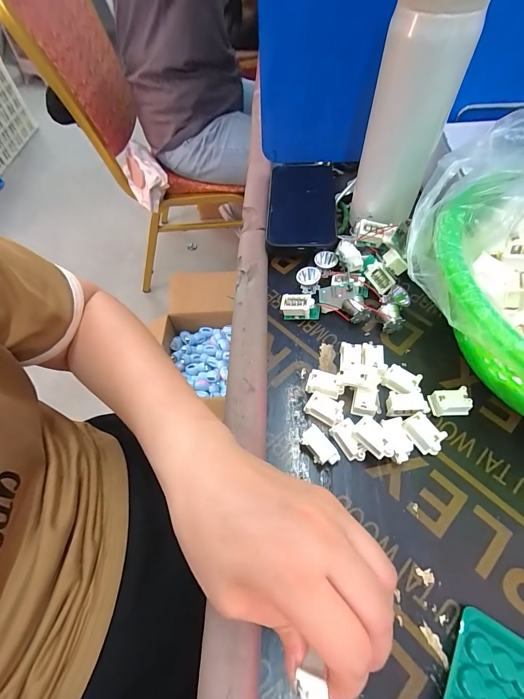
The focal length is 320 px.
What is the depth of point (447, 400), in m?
0.240
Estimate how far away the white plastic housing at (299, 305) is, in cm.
30.1
